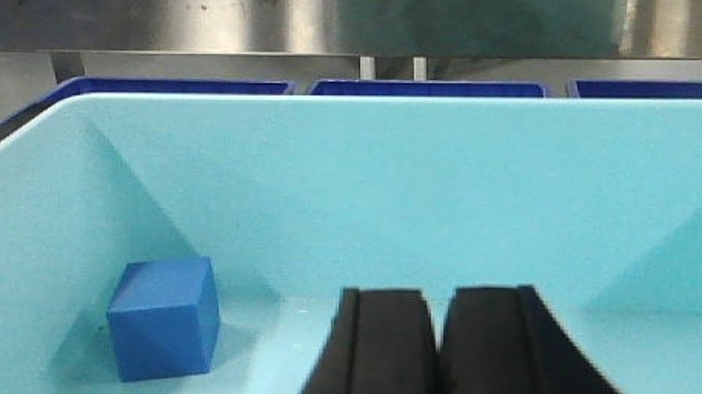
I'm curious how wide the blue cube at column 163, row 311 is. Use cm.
4cm
